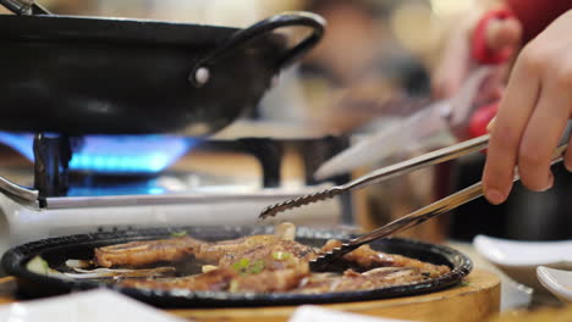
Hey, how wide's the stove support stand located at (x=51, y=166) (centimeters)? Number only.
2.0
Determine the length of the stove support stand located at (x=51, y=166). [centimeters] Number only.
4.2
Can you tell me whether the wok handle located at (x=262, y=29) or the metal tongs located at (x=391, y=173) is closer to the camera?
metal tongs
